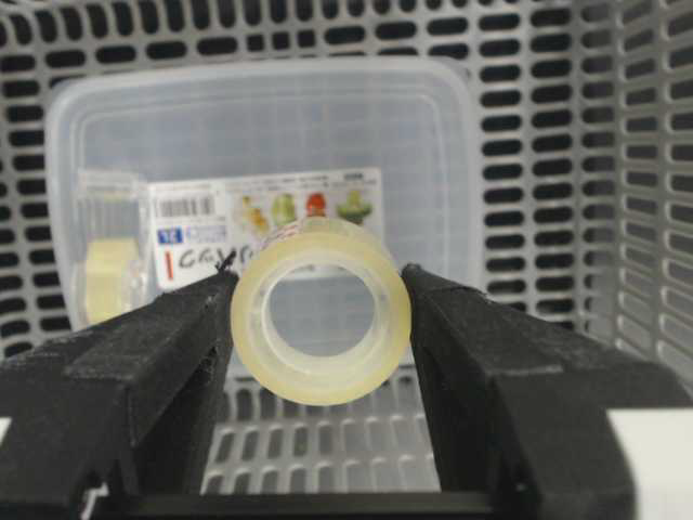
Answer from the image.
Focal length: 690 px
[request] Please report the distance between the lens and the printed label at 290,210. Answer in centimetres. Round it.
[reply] The depth is 33 cm.
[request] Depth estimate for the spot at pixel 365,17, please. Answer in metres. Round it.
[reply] Maybe 0.36 m.
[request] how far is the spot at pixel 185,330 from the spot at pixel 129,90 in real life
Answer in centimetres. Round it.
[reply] It comes to 23 cm.
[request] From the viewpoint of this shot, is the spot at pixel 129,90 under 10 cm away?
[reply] No.
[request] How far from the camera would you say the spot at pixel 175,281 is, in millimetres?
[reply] About 337 mm.
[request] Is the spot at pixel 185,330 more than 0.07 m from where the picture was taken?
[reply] Yes.
